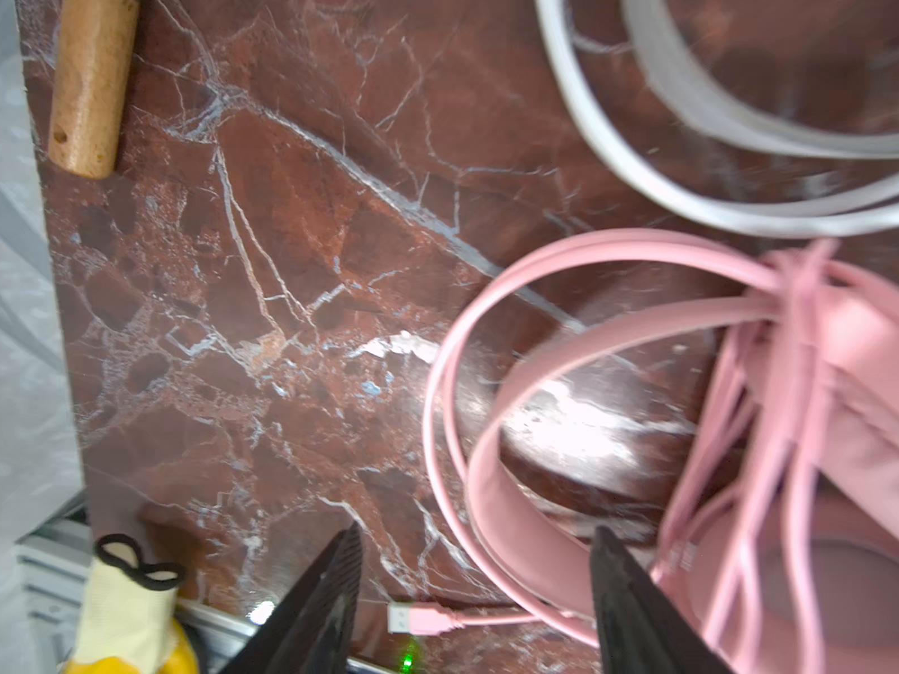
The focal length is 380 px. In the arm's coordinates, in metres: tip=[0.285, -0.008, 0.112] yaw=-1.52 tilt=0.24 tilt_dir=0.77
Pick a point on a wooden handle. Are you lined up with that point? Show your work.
Wooden handle: pixel (96, 36)
Going straight down, the gripper lands at: (497, 377)
Gap right in the picture ≈ -0.170 m
Gap up in the picture ≈ 0.143 m
Picture right, in the arm's axes = (cos(yaw), sin(yaw)) = (cos(-1.52), sin(-1.52)) = (0.051, -0.999)
Picture up, in the arm's axes = (-sin(yaw), cos(yaw)) = (0.999, 0.051)
Move = gap right * picture right + gap up * picture up = -0.170 * (0.051, -0.999) + 0.143 * (0.999, 0.051) = (0.134, 0.177) m
New position = tip + move = (0.285, -0.008) + (0.134, 0.177) = (0.419, 0.169) m
Distance to move = sqrt(0.134^2 + 0.177^2) = 0.222 m
Lined up (within 0.02 m)? 0.222 >= 0.02, so no
